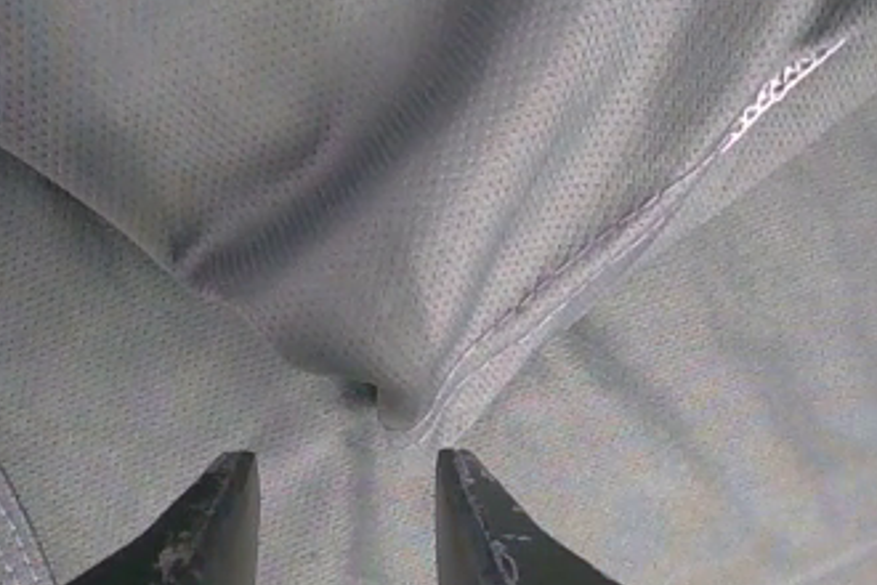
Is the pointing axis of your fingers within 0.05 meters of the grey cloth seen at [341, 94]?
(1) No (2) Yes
2
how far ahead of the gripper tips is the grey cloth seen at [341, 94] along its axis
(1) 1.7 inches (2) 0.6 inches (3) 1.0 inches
1
